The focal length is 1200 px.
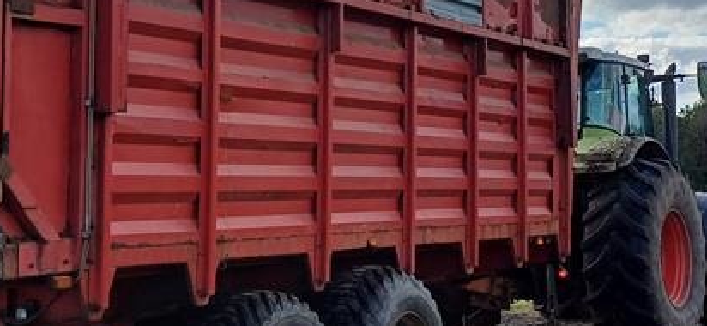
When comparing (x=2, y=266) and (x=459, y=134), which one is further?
(x=459, y=134)

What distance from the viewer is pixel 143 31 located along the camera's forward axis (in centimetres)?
525

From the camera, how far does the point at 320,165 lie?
20.6ft

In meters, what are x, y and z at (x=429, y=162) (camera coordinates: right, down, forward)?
(0.46, -0.01, 7.36)

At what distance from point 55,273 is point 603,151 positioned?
20.9 feet

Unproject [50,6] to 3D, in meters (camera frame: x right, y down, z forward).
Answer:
(-1.24, -0.64, 4.82)

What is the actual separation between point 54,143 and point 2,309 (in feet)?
2.51

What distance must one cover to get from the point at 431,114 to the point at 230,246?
2108mm

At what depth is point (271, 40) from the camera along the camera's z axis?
6004 millimetres

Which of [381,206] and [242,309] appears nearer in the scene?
[242,309]

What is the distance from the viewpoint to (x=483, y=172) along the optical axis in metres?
8.01

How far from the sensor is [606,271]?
9960 mm

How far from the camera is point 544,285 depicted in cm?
998

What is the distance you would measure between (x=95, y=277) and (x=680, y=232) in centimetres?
726

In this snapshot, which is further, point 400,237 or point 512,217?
point 512,217

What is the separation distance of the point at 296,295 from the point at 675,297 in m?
5.46

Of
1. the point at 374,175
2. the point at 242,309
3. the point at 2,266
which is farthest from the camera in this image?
the point at 374,175

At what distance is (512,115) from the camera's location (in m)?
8.45

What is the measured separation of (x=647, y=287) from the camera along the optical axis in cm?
992

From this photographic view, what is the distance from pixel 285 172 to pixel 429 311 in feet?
4.82

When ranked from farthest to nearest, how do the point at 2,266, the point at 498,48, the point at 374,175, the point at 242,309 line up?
the point at 498,48 > the point at 374,175 > the point at 242,309 > the point at 2,266

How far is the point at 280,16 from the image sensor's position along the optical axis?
6139mm

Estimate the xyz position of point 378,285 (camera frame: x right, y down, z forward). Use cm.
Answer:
(13, 67, 660)
